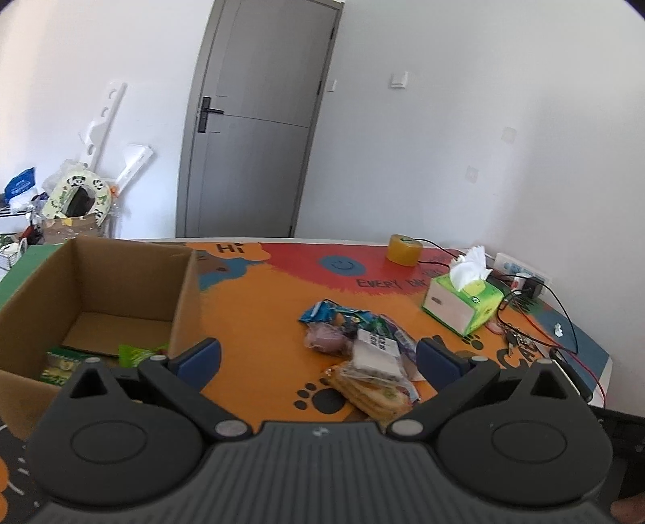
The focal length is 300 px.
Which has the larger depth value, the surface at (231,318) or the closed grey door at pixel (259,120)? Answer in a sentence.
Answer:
Of the surface at (231,318) and the closed grey door at pixel (259,120), the one farther from the camera is the closed grey door at pixel (259,120).
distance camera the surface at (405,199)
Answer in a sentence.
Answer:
The range from the camera to the surface at (405,199) is 1.179 meters.
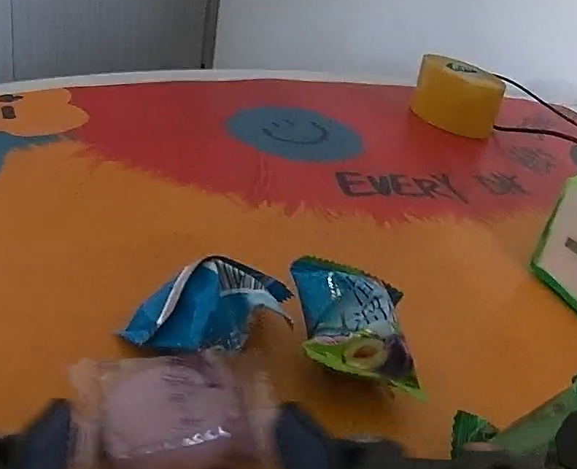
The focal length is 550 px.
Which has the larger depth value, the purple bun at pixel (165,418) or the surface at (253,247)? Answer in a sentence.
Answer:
Of the purple bun at pixel (165,418) and the surface at (253,247), the one farther from the camera is the surface at (253,247).
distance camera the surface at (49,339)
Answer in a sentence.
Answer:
The range from the camera to the surface at (49,339) is 0.172 meters.
